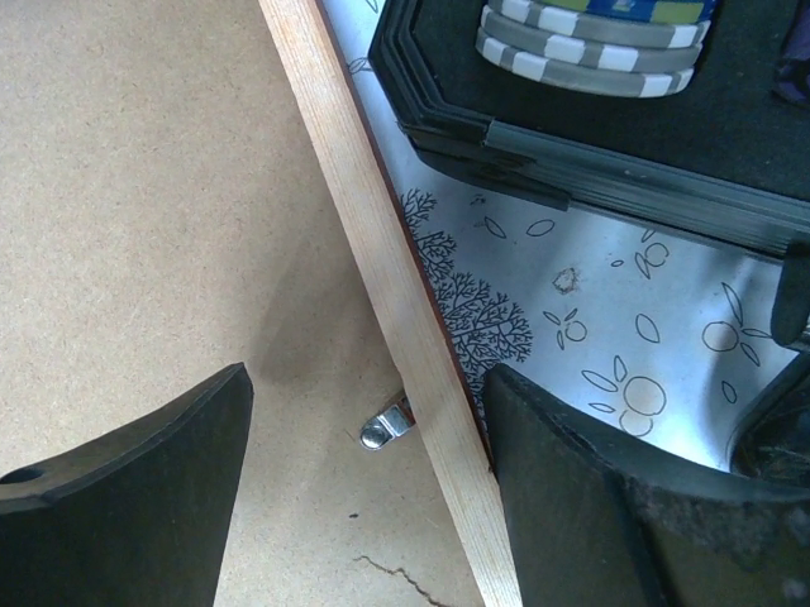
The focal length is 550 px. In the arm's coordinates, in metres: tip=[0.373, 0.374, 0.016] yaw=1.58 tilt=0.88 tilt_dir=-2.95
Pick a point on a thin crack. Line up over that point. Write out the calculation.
Thin crack: at (391, 572)
Spot straight below the gripper: (367, 375)
Gap right in the image ≈ 0.005 m
Gap up in the image ≈ -0.056 m
Image right, in the arm's axes = (cos(yaw), sin(yaw)) = (cos(1.58), sin(1.58)) = (-0.009, 1.000)
Image up, in the arm's axes = (-sin(yaw), cos(yaw)) = (-1.000, -0.009)
Move = gap right × image right + gap up × image up = 0.005 × (-0.009, 1.000) + (-0.056) × (-1.000, -0.009) = (0.056, 0.006) m
Goal = tip + move = (0.373, 0.374) + (0.056, 0.006) = (0.429, 0.380) m
Distance to move = √(0.056² + 0.006²) = 0.056 m
Already lined up (within 0.02 m)? 0.056 ≥ 0.02, so no
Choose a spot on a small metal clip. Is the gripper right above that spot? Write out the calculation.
Small metal clip: at (387, 426)
Spot straight below the gripper: (367, 375)
Gap right in the image ≈ 0.006 m
Gap up in the image ≈ -0.013 m
Image right, in the arm's axes = (cos(yaw), sin(yaw)) = (cos(1.58), sin(1.58)) = (-0.009, 1.000)
Image up, in the arm's axes = (-sin(yaw), cos(yaw)) = (-1.000, -0.009)
Move = gap right × image right + gap up × image up = 0.006 × (-0.009, 1.000) + (-0.013) × (-1.000, -0.009) = (0.013, 0.006) m
Goal = tip + move = (0.373, 0.374) + (0.013, 0.006) = (0.386, 0.380) m
Distance to move = √(0.013² + 0.006²) = 0.014 m
Lined up (within 0.02 m)? 0.014 < 0.02, so yes
